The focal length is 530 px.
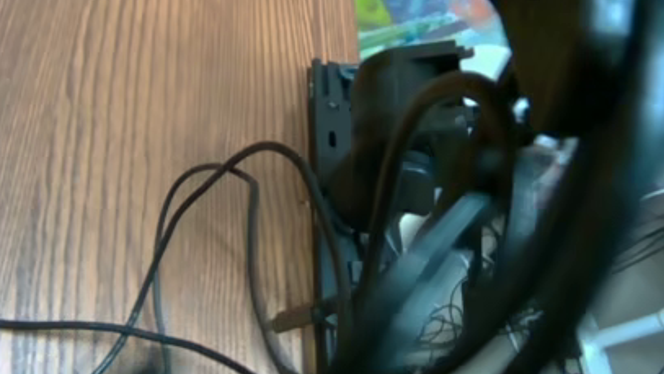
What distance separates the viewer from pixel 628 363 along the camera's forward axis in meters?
1.603

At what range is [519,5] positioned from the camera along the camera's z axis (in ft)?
0.226

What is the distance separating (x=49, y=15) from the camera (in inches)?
16.63

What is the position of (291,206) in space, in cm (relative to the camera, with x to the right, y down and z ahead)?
(-3.4, 1.6, 43.0)

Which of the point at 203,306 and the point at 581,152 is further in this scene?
the point at 203,306

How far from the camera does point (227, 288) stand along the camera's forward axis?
377 mm

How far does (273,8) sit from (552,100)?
0.511 m

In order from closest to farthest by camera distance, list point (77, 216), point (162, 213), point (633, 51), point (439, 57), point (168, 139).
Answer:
point (633, 51)
point (439, 57)
point (77, 216)
point (162, 213)
point (168, 139)

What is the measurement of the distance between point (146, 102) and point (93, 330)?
185 mm

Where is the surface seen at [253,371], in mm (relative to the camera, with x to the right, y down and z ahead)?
(-54, 126, 357)

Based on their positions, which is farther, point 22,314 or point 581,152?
point 22,314

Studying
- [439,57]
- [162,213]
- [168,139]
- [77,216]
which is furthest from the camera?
[168,139]

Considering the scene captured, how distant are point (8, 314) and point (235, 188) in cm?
17.8

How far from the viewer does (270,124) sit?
1.510ft

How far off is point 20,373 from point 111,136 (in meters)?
0.177

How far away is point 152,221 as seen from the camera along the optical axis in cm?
37.7

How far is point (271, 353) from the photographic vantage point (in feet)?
1.206

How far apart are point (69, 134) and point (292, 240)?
0.186 metres

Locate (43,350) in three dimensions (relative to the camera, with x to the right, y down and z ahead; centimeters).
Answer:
(-17.7, 10.0, 31.2)

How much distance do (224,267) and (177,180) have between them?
0.251ft

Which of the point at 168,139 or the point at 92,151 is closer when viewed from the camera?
the point at 92,151

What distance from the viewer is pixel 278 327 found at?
1.240ft

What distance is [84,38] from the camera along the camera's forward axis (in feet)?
1.397
